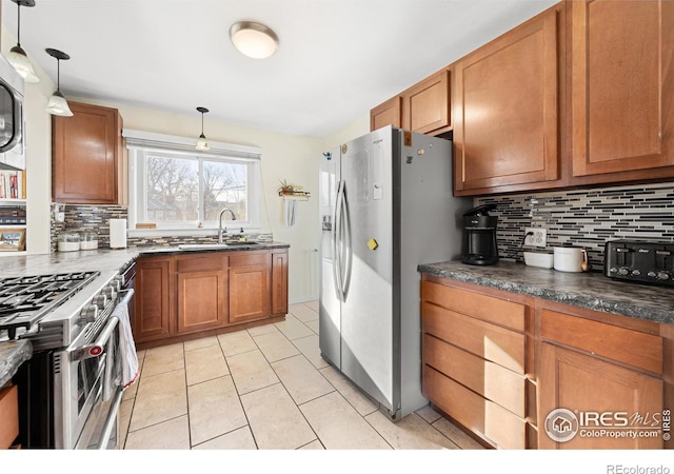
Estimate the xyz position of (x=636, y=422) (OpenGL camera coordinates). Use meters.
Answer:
(1.04, -0.65, -0.96)

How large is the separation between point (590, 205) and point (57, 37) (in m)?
3.50

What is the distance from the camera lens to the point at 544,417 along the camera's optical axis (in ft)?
3.84

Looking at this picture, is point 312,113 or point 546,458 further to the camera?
point 312,113

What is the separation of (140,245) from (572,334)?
3.58m

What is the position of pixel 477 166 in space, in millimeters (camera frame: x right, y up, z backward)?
(880, 439, -1718)

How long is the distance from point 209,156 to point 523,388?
356 centimetres

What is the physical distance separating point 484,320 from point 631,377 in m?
0.52

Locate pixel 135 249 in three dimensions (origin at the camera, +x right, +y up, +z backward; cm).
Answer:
(-200, -12, -273)

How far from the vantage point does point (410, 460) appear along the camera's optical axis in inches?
26.4

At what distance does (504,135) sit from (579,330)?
108 centimetres

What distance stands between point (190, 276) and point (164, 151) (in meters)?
1.48

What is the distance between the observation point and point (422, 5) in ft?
5.05

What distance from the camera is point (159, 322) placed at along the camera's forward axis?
2.56 meters

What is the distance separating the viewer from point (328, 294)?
2.20 meters

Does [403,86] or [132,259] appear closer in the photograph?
[132,259]

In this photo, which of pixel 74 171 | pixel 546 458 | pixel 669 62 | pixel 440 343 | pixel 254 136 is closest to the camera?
pixel 546 458

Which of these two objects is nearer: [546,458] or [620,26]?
[546,458]

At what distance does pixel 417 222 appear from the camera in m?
1.69

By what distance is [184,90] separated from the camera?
255 cm

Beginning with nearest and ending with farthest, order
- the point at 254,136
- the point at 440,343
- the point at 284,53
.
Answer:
the point at 440,343 → the point at 284,53 → the point at 254,136

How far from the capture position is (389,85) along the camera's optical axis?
2.45 metres

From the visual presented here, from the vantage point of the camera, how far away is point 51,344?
2.59 ft
